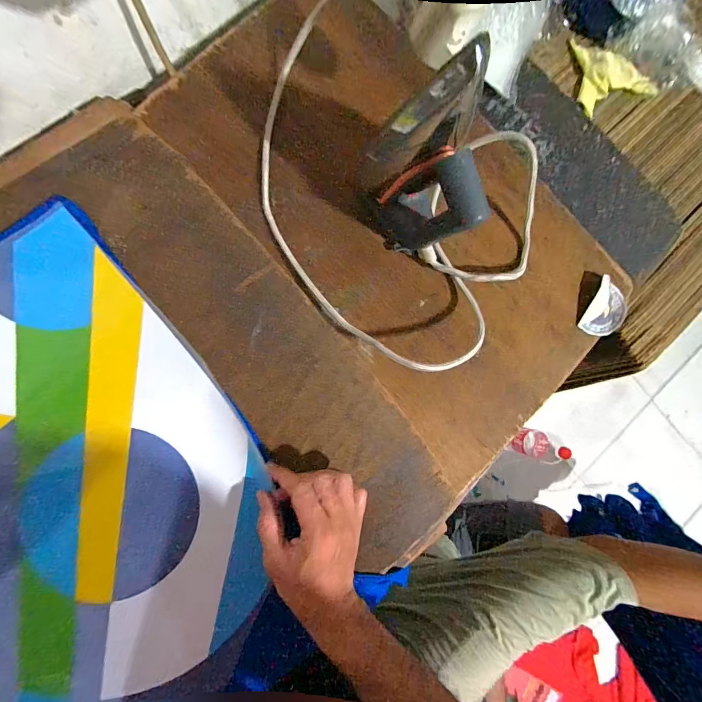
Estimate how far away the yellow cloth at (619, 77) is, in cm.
48.8
